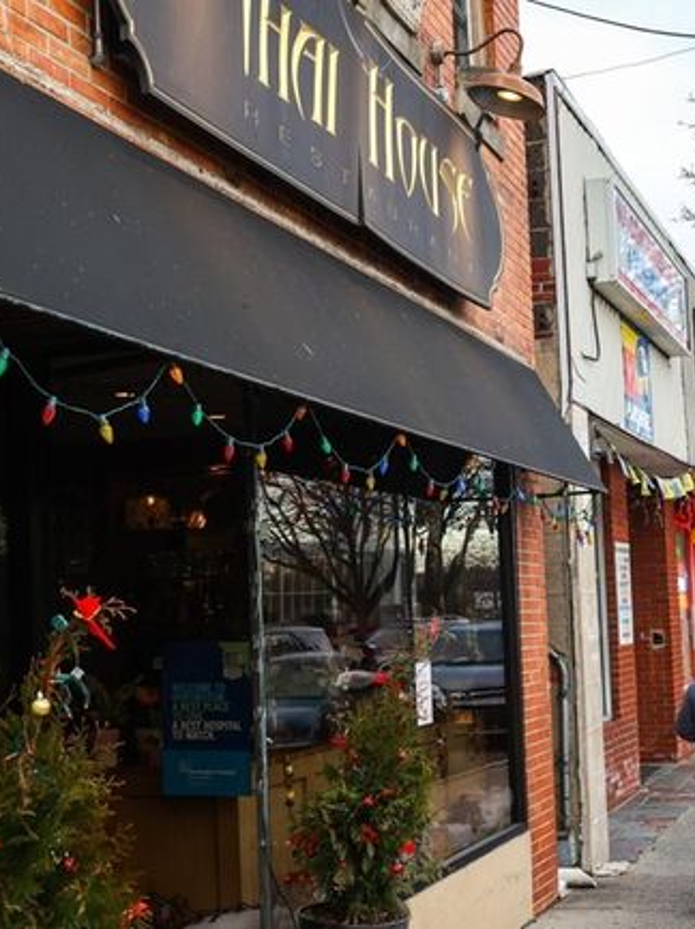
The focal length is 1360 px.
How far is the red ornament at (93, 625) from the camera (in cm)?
382.5
